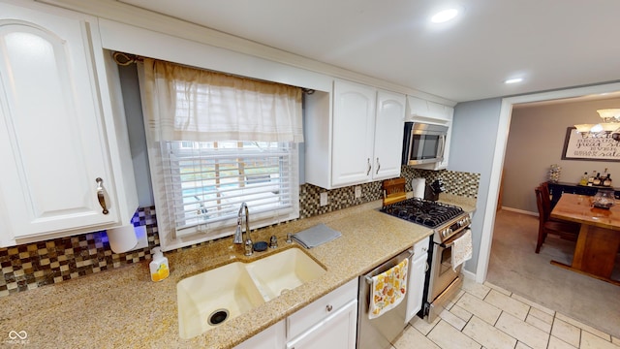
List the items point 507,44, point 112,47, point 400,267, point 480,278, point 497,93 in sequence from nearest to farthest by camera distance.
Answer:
point 112,47 < point 507,44 < point 400,267 < point 497,93 < point 480,278

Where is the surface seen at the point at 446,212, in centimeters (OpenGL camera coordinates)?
(134, -38, -202)

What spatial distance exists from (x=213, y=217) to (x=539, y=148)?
20.4 feet

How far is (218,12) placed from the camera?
83 centimetres

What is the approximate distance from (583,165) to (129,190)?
6.69 metres

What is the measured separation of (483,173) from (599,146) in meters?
3.65

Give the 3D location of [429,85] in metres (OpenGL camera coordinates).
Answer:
(1.05, 0.78, -1.79)

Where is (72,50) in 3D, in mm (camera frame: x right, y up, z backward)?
(-842, 437, -725)

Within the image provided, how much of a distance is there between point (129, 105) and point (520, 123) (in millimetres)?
6521

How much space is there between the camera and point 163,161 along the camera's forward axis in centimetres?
115

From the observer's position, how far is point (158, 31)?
2.89ft

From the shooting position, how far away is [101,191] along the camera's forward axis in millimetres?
805

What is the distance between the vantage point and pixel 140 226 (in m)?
1.15

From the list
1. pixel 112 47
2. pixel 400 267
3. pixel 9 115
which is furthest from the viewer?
pixel 400 267

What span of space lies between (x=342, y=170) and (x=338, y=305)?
0.89 meters

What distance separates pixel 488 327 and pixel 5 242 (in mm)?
3048

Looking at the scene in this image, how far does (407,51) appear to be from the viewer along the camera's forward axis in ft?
3.75

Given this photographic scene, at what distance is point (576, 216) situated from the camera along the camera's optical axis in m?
2.33

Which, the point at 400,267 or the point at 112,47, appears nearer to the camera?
the point at 112,47

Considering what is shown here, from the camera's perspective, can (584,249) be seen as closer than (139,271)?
No

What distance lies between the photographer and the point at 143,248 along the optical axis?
1.18 metres

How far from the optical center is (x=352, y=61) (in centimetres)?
130
